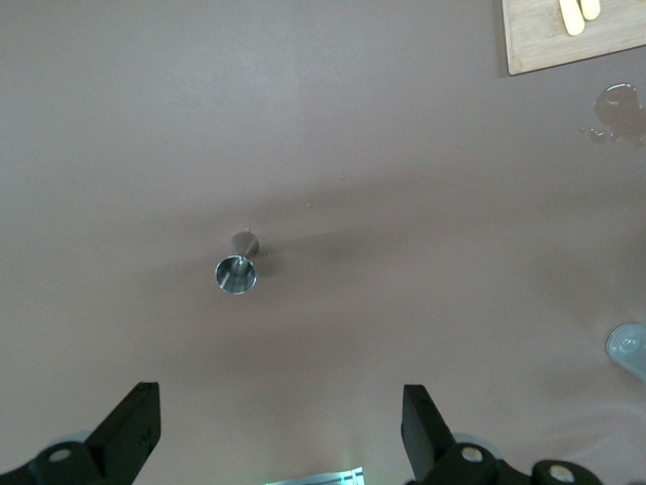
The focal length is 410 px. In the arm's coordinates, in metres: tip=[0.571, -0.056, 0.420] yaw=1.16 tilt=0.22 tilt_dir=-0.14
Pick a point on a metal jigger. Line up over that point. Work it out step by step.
Metal jigger: at (228, 274)
Going straight down, the gripper lands at: (283, 189)
Offset right in the image ~ -0.074 m
Offset up in the image ~ -0.094 m
Image right, in the arm's axes = (cos(yaw), sin(yaw)) = (cos(1.16), sin(1.16)) = (0.399, 0.917)
Image up, in the arm's axes = (-sin(yaw), cos(yaw)) = (-0.917, 0.399)
Move = offset right * image right + offset up * image up = -0.074 * (0.399, 0.917) + (-0.094) * (-0.917, 0.399) = (0.057, -0.105) m
Goal = tip + move = (0.571, -0.056) + (0.057, -0.105) = (0.628, -0.161) m
Length of the move = sqrt(0.057**2 + (-0.105)**2) = 0.119 m
Already lined up (within 0.02 m)? 0.119 >= 0.02, so no
